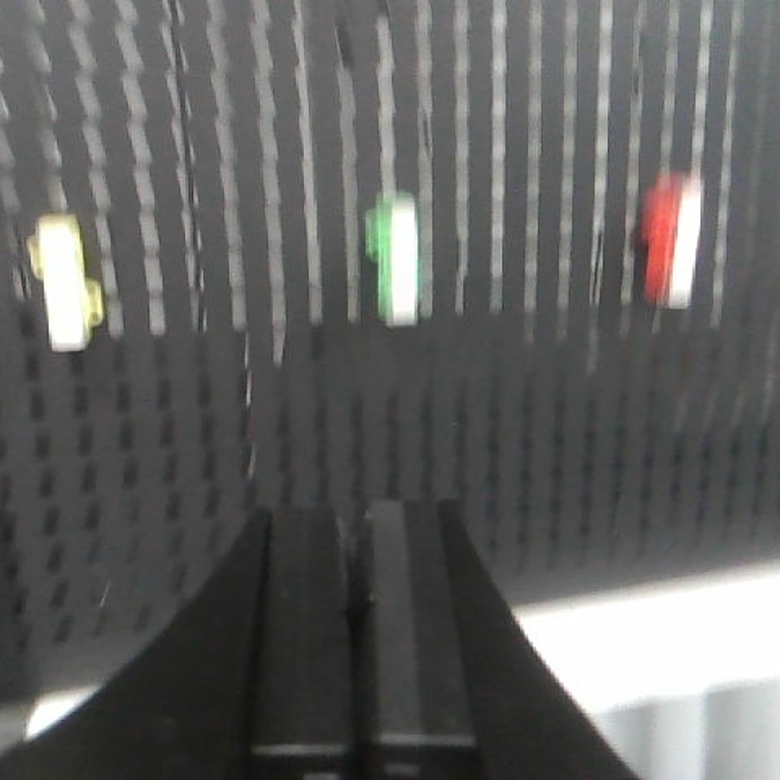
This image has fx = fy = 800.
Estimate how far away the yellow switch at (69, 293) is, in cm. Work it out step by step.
Real size ≈ 5.1 cm
Edges: (50, 213), (83, 349)
Size in pixels = √((83 − 50)² + (349 − 213)²) = 140 px
Distance from the camera = focal length × real size ÷ size in pixels = 800 × 5.1 ÷ 140 = 29.1 cm
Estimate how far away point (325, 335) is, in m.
0.328
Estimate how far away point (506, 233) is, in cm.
33.8
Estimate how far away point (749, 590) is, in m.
0.410
